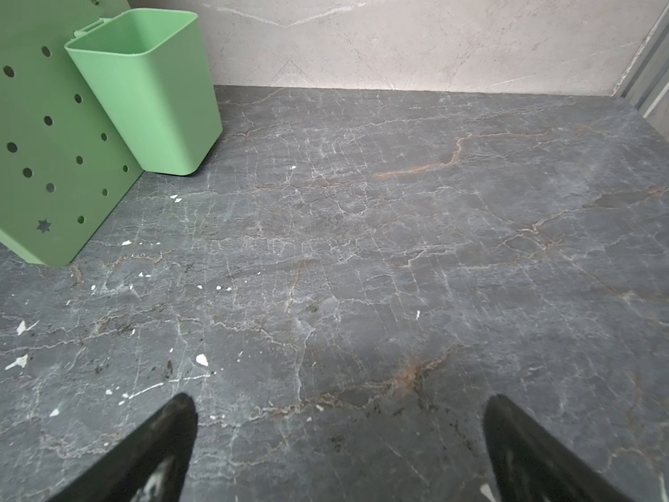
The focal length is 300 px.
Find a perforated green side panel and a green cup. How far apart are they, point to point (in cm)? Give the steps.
Perforated green side panel: pixel (6, 133), depth ≈ 17.9 cm
Green cup: pixel (152, 97), depth ≈ 21.5 cm
Difference in the image plane ≈ 7.5 cm
Depth difference = 21.5 − 17.9 = 3.6 cm
Distance = √(difference in the image plane² + depth difference²) = √(7.5² + 3.6²) = 8.3 cm
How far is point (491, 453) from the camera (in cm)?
9.3
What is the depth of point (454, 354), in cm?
17.4
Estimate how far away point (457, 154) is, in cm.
29.4
